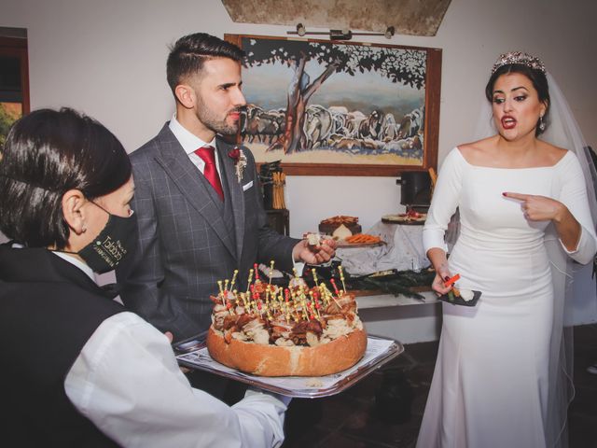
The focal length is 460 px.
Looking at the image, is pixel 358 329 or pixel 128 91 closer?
pixel 358 329

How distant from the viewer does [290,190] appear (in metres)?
4.55

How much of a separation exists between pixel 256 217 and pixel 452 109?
328 centimetres

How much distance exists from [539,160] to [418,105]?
242 centimetres

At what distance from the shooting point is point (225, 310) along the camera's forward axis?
71.6 inches

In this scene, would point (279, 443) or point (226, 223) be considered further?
point (226, 223)

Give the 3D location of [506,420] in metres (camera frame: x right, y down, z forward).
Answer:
(1.10, 1.04, 2.41)

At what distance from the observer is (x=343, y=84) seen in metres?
4.49

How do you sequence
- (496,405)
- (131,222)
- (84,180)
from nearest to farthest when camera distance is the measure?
(84,180) → (131,222) → (496,405)

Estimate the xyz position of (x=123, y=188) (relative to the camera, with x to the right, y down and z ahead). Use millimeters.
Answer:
(-454, -93, 1182)

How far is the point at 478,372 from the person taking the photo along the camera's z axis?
2.43 meters

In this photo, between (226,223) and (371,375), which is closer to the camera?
(226,223)

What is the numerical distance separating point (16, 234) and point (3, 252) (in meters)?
0.06

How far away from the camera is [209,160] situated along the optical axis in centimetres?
219

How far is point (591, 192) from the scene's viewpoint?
2.60 meters

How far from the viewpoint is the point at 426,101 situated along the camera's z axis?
4.71 m

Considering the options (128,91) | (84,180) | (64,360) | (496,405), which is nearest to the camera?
(64,360)

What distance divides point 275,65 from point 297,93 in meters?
0.33

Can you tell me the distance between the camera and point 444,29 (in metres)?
4.75

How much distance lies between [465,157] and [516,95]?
1.30 ft

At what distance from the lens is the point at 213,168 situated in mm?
2191

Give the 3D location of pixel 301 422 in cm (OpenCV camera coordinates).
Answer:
(3, 153, 352)

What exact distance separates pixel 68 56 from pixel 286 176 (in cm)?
221
